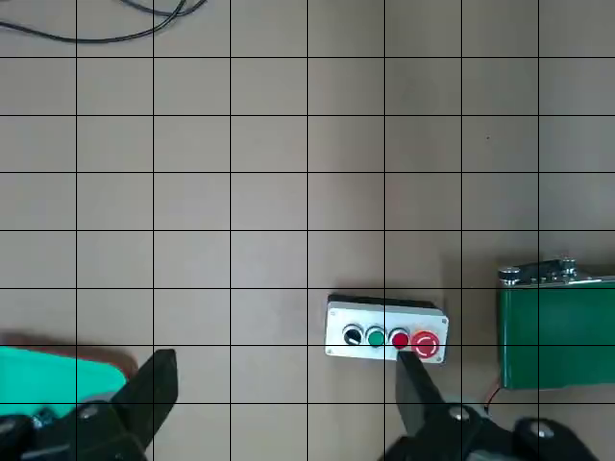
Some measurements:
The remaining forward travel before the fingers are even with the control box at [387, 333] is 35.6 centimeters.
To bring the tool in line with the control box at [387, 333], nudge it right.
